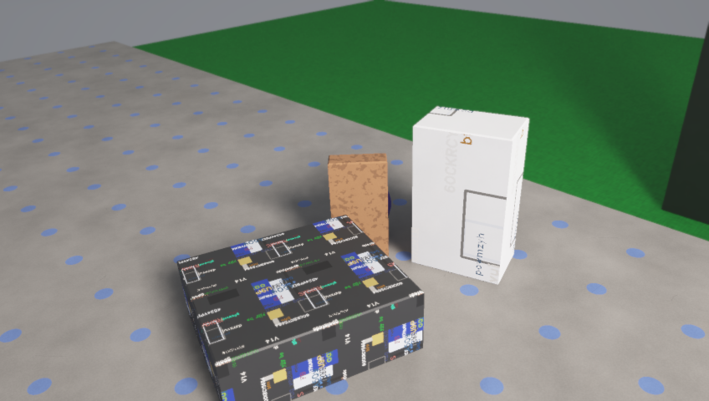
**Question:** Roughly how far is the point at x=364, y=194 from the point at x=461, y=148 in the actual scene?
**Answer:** 3 inches

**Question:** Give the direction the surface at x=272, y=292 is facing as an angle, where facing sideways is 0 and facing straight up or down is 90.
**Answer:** 90 deg

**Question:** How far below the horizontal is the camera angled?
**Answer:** 28 deg

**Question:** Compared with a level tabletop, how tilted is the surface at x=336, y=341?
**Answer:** 90 deg

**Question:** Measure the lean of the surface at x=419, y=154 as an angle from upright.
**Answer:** 0 deg

